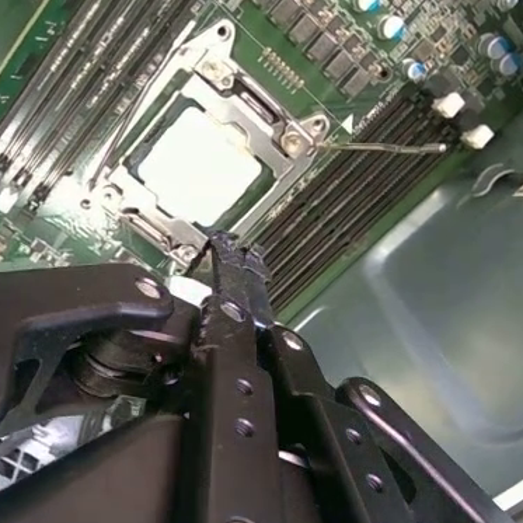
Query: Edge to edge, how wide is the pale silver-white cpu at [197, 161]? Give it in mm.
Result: 45 millimetres.
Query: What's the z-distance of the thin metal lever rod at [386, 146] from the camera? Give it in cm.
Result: 24.0 centimetres.
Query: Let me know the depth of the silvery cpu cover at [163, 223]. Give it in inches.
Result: 10.0 inches.
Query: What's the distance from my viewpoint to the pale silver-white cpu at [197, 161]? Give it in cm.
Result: 23.9 centimetres.
